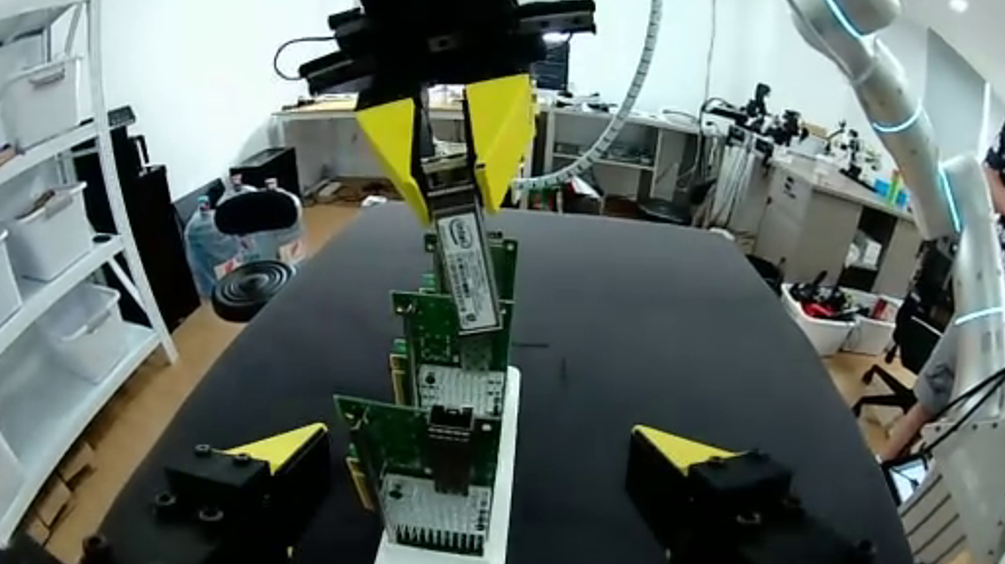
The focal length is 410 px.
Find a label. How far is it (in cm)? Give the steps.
Position in the image: (461, 241)
Endpoints: (454, 215), (479, 330)
Size in pixels = sqrt((479 - 454)**2 + (330 - 215)**2) = 118 px
True size ~ 3.7 cm
Depth = focal length * true size / size in pixels = 410 * 3.7 / 118 = 12.9 cm
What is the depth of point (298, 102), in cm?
260.2
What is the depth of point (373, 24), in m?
0.16
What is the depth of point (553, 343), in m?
0.42
